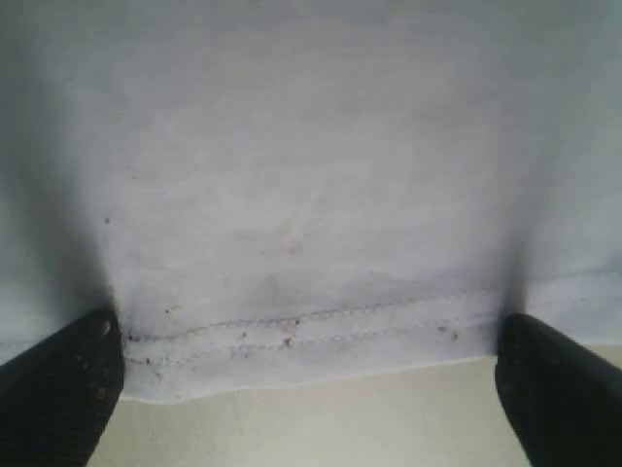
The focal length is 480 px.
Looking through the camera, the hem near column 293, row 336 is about 12.1cm away.
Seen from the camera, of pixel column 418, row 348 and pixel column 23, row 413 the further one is pixel column 418, row 348.
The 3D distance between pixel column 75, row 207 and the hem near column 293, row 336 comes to 5.8cm.
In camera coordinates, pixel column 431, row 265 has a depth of 11.5cm.
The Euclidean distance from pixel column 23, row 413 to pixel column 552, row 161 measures 11.1cm.
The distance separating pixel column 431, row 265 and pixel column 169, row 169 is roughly 6.4cm.
